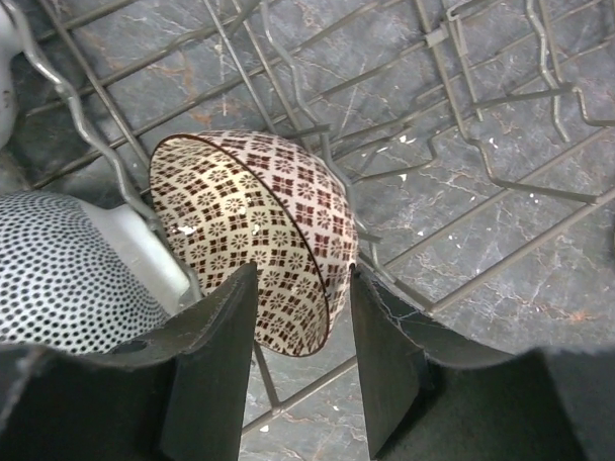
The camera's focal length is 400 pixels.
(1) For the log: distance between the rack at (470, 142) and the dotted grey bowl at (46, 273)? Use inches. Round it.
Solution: Approx. 10 in
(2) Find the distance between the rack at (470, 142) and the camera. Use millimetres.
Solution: Approx. 274 mm
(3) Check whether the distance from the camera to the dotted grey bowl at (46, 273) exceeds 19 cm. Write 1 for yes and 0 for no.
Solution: 0
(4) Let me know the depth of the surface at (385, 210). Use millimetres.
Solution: Approx. 269 mm
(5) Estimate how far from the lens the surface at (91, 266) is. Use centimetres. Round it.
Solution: Approx. 13 cm
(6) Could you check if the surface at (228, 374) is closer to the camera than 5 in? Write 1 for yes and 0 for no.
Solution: 1
